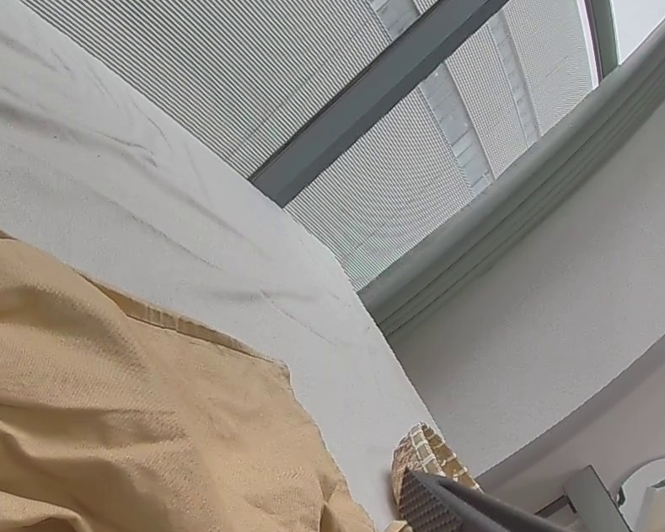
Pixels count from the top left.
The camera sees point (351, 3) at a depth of 127.0 centimeters.
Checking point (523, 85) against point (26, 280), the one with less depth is point (26, 280).
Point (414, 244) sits 199.8 centimeters from the camera.
